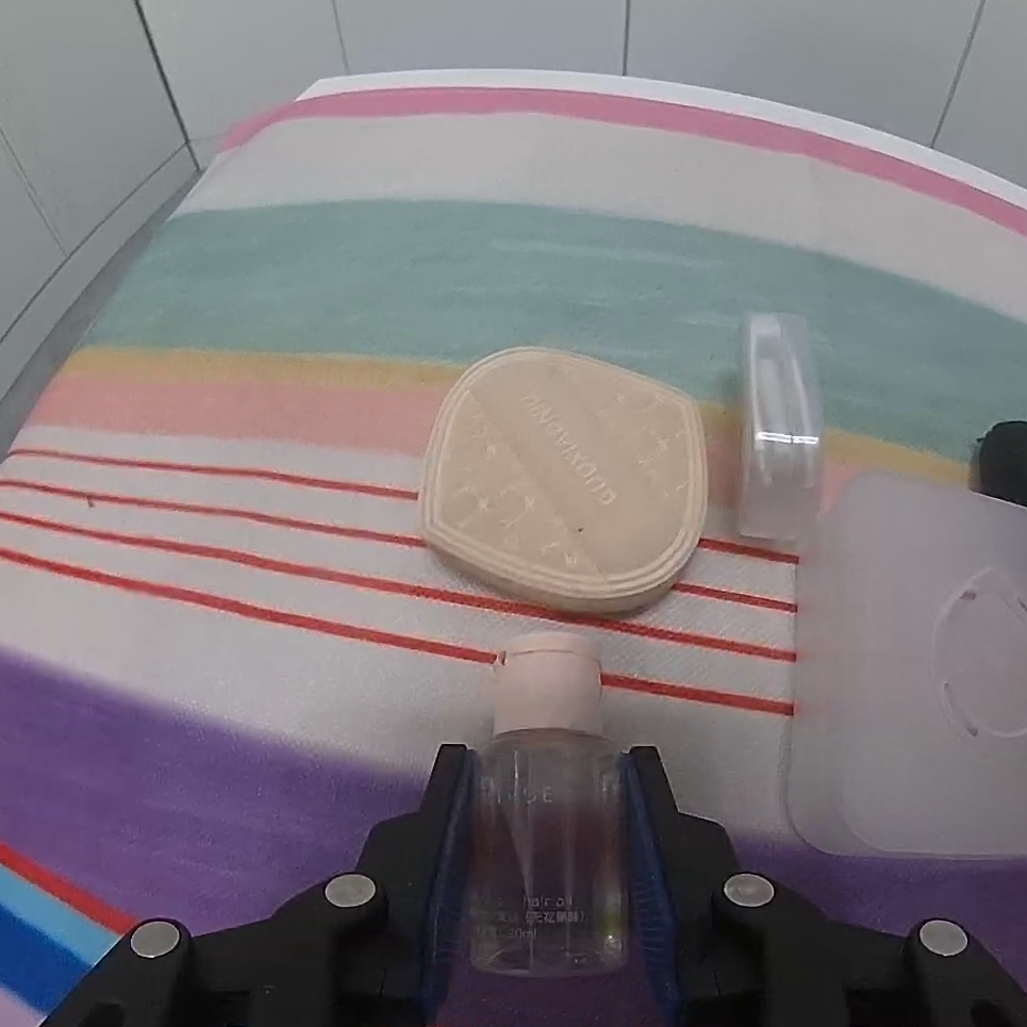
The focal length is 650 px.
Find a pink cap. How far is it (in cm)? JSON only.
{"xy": [548, 673], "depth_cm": 11.6}
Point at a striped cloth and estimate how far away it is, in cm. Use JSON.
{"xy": [200, 658], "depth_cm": 13.9}
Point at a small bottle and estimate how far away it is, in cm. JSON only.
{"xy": [548, 856], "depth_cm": 10.4}
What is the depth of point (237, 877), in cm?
12.0
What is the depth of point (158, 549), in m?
0.15
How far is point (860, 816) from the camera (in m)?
0.10
